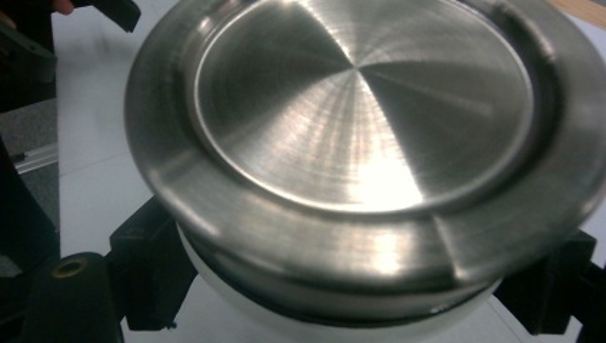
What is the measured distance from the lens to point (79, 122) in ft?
0.814

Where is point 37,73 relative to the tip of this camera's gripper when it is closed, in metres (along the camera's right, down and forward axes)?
(-0.164, -0.064, 0.069)

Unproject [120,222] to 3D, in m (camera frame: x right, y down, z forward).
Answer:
(-0.114, 0.032, 0.193)

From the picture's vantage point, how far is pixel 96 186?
0.210 m

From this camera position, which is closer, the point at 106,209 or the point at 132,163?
the point at 106,209

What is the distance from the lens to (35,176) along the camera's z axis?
1.076m

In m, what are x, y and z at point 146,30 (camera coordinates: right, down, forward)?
(-0.166, -0.150, 0.329)

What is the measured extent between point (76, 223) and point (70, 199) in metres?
0.021

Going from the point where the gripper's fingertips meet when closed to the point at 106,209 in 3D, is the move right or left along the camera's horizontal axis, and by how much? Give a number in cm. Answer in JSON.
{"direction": "left", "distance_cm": 13.5}

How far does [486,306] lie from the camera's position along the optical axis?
6.26 inches

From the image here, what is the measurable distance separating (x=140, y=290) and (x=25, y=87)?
191 mm

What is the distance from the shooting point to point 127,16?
0.260 meters

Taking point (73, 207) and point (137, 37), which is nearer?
point (73, 207)

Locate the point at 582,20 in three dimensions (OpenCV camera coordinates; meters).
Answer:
(0.300, -0.161, 0.332)

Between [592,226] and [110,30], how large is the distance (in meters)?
0.444

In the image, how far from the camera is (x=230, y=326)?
0.512 feet

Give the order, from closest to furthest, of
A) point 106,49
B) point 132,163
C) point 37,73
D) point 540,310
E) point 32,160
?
point 540,310 < point 37,73 < point 132,163 < point 106,49 < point 32,160

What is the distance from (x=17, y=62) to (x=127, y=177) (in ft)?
0.287

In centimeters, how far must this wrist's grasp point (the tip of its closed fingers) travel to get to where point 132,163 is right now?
17.0

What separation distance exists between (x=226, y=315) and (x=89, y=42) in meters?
0.315

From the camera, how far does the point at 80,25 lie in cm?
33.5

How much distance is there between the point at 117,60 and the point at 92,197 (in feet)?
0.522

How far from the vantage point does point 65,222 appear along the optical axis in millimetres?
194

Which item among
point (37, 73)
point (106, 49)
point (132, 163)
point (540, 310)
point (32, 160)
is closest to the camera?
point (540, 310)

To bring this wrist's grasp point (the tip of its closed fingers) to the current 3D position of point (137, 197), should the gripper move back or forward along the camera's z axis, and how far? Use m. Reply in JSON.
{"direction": "forward", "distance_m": 0.092}

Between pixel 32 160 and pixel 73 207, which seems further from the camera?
pixel 32 160

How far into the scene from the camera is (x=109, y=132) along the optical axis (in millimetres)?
241
